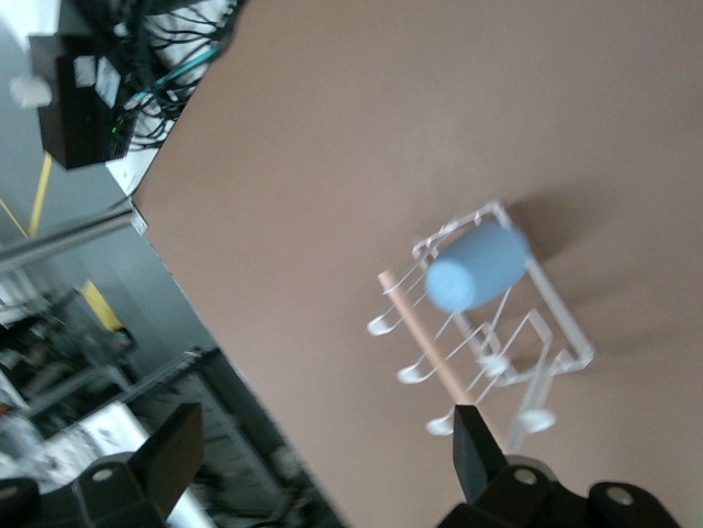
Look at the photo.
Looking down the gripper's axis, the fingertips are behind the cup at column 475, row 267 by 8.9 inches.
In the plane normal to the approach direction, the tool must move to align with the cup at column 475, row 267 by 4.7 inches right and 1.7 inches up.
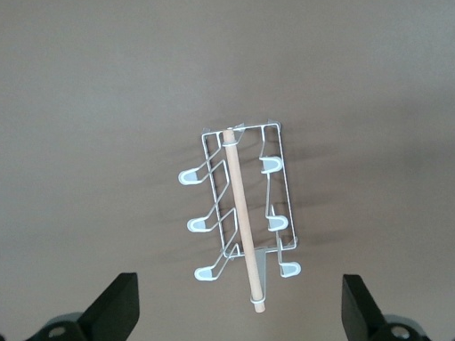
Looking down the gripper's axis, the fingertips are behind the cup holder at column 241, row 215 by 10.7 inches.
